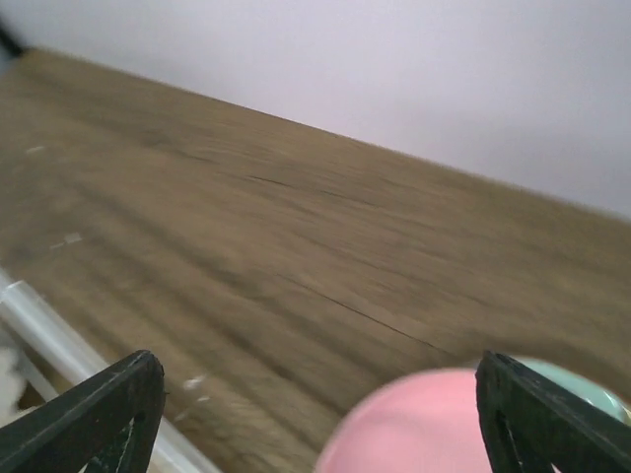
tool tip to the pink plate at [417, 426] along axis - 11 centimeters
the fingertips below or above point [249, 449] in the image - above
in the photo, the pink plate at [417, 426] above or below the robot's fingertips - below
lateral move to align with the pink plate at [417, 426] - 7 centimeters right
